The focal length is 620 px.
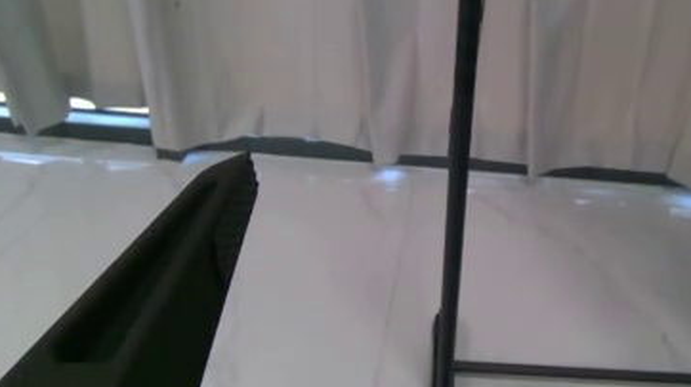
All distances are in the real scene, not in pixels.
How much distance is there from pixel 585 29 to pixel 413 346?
0.881 meters

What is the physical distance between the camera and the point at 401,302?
3.968 feet

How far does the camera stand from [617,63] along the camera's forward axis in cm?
146.7

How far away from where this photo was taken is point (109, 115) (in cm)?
176.2

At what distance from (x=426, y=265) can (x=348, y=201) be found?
0.959 feet

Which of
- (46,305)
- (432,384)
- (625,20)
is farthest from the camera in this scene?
(625,20)

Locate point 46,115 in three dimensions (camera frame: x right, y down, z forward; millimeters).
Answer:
(-744, -199, 1696)

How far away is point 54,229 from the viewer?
4.686 ft

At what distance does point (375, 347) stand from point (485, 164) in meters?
0.699

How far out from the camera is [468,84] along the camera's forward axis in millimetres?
635

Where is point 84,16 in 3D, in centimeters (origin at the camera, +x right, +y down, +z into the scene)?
(-63.2, -43.9, 163.7)

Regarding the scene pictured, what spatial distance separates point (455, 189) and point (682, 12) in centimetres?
104.9

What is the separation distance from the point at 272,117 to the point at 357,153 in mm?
250

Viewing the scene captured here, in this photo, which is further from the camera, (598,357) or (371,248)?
(371,248)

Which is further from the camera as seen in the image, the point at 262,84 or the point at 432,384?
the point at 262,84

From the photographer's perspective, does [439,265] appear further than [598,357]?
Yes

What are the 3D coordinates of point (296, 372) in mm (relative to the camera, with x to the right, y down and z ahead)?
(-77, 300, 1064)

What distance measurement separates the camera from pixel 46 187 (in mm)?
1569

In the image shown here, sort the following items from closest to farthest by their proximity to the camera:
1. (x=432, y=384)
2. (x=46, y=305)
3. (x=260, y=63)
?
(x=432, y=384) → (x=46, y=305) → (x=260, y=63)

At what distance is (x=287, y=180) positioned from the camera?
5.202 feet

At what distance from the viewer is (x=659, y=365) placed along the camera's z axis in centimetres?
104.7

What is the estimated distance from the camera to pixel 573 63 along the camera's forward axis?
4.869 ft

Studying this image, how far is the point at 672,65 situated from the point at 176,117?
4.095 feet
